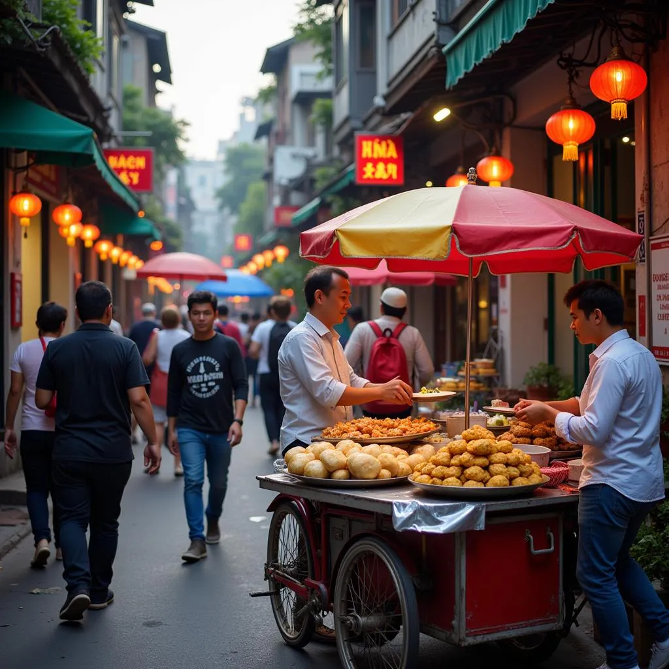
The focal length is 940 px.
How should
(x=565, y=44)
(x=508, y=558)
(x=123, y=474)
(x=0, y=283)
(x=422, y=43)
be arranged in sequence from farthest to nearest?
(x=422, y=43) → (x=0, y=283) → (x=565, y=44) → (x=123, y=474) → (x=508, y=558)

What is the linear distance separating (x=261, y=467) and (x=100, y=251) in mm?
9900

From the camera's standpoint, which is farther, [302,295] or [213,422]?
[302,295]

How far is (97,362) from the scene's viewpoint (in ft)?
20.8

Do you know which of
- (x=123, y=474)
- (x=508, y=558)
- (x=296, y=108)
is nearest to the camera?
(x=508, y=558)

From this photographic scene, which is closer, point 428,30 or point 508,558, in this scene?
point 508,558

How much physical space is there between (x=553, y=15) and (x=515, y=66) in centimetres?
261

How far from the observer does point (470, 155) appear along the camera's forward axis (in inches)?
591

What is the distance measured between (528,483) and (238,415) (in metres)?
3.93

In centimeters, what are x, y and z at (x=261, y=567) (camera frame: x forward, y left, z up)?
(770, 60, -191)

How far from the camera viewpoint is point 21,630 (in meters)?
6.12

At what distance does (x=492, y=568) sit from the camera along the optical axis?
458 cm

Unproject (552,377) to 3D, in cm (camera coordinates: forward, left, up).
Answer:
(1174, -272, -53)

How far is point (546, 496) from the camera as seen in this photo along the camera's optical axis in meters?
4.75

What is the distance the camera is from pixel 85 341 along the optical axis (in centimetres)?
639

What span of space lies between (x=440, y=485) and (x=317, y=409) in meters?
1.68

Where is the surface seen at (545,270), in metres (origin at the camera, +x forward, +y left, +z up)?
(6.87, -1.54, 0.47)

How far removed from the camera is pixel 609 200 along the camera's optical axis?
10.3m

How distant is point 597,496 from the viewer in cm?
467

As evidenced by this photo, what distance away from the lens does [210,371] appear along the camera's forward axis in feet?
27.1

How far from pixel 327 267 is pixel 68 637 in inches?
114

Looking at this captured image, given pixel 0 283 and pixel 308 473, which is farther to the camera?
pixel 0 283

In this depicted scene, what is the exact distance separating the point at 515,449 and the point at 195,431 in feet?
13.1
